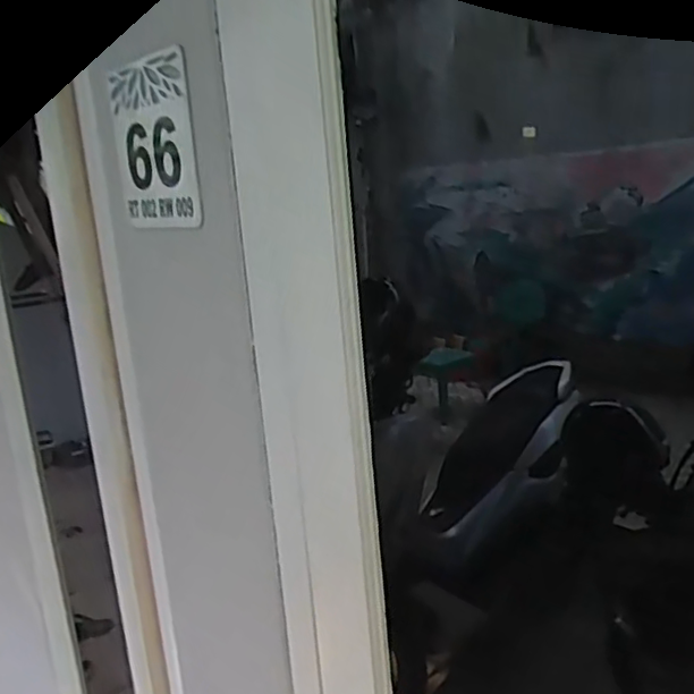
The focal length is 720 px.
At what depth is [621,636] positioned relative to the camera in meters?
1.63

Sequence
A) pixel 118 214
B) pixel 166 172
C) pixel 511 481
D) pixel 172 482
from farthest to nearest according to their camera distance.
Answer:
pixel 511 481
pixel 172 482
pixel 118 214
pixel 166 172

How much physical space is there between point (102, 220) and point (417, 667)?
2054 millimetres

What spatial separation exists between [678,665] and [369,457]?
1.42m

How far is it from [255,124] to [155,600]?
0.65 m

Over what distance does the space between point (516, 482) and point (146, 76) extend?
7.611 feet

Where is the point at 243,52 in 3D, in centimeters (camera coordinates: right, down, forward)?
(-8.5, -24.0, 58.3)

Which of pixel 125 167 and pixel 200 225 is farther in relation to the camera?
pixel 125 167

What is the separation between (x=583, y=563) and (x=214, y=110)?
2.24 metres

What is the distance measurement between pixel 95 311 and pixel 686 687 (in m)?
1.50

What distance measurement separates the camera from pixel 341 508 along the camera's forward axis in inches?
25.07

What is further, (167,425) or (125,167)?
(167,425)

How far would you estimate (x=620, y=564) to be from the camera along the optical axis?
5.388ft

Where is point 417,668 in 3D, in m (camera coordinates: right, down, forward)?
(0.237, 1.076, 2.395)

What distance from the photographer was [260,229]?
61.8cm

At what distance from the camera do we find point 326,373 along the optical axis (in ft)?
2.03

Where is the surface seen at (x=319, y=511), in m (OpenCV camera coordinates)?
(-0.024, 0.143, 0.622)

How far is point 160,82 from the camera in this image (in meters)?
0.63

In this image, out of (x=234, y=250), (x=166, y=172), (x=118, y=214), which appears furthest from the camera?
(x=118, y=214)

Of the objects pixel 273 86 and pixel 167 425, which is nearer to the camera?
pixel 273 86

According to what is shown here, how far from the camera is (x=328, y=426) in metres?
0.62

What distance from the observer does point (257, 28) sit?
598 mm

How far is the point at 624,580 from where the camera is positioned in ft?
5.35
